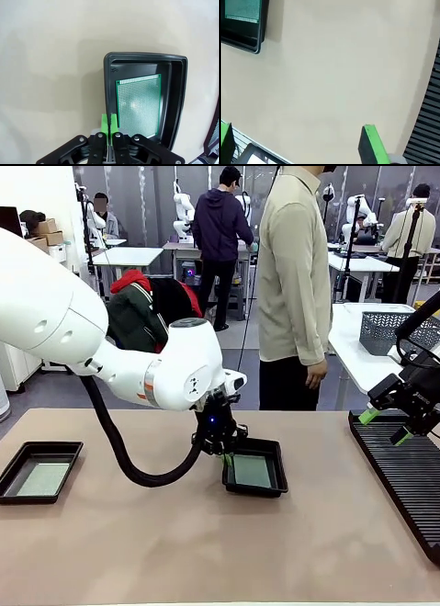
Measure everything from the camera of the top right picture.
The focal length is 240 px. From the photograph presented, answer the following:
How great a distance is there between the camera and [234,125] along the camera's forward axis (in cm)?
48.4

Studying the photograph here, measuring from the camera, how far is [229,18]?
376 millimetres

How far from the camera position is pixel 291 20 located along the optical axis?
1.065 ft

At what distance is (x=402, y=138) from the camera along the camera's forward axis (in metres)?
0.30

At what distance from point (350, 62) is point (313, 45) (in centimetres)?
5.8

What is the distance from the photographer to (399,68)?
276mm

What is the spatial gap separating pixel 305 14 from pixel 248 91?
19.6cm

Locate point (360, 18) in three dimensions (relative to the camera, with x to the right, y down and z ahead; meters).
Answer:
(0.038, -0.076, 0.278)

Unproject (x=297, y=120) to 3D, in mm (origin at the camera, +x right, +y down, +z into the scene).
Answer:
(-53, 63, 382)

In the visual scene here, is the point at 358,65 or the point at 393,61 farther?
the point at 358,65

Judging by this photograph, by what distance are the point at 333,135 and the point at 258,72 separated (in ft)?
0.54

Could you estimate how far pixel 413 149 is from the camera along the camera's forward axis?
279 mm

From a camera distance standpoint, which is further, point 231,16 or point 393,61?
point 231,16

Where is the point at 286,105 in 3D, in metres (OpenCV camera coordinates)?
(-0.072, 0.039, 0.384)

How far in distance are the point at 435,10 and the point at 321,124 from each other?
23.1cm

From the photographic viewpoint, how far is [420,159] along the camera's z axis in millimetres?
278

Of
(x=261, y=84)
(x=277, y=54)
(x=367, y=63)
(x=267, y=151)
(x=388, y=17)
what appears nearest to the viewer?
(x=388, y=17)

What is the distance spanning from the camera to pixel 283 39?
0.34 meters

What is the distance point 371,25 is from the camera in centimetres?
27.5

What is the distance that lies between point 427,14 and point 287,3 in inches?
7.49

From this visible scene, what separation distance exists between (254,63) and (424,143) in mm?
295

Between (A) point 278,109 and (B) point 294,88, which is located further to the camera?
(A) point 278,109

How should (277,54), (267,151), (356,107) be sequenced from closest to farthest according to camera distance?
(356,107), (277,54), (267,151)
